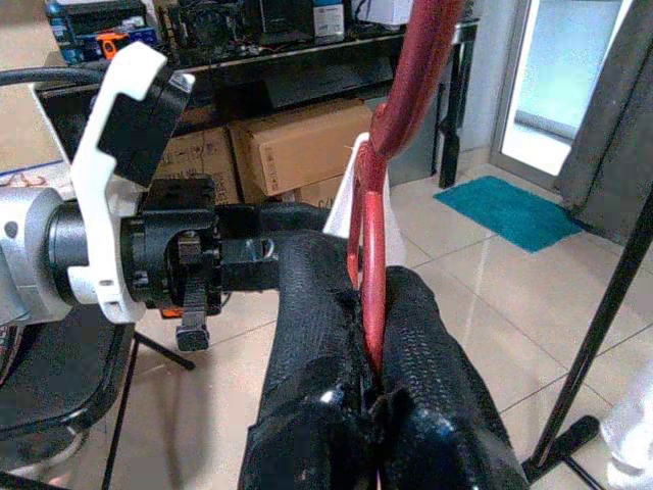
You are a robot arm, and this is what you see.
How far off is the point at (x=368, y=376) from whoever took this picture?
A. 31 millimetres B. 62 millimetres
B
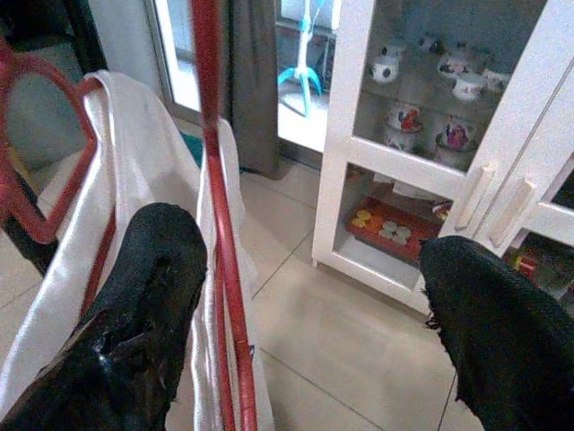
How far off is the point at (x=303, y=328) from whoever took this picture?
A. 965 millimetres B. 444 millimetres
A
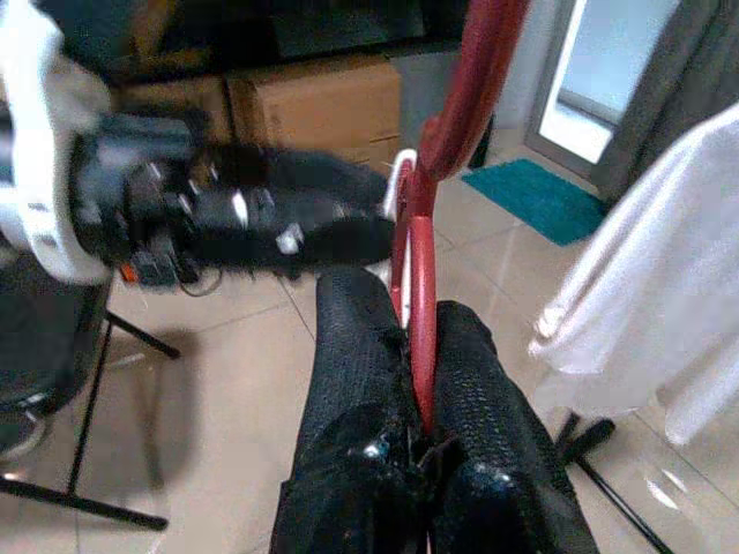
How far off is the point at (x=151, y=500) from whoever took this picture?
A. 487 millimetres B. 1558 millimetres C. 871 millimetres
C
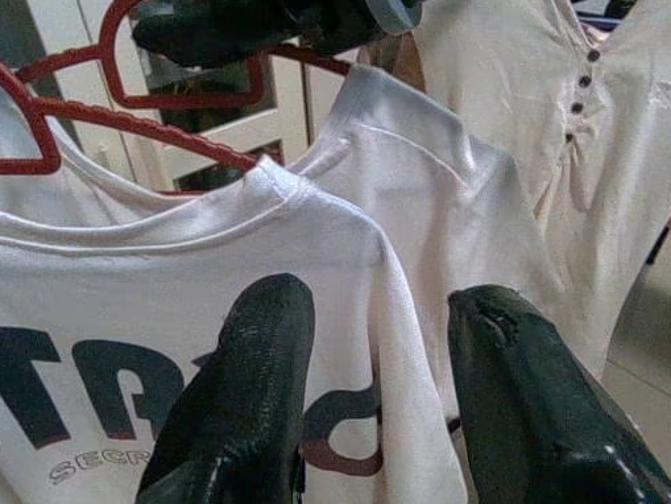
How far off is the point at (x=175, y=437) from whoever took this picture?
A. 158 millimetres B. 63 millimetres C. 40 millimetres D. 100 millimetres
B
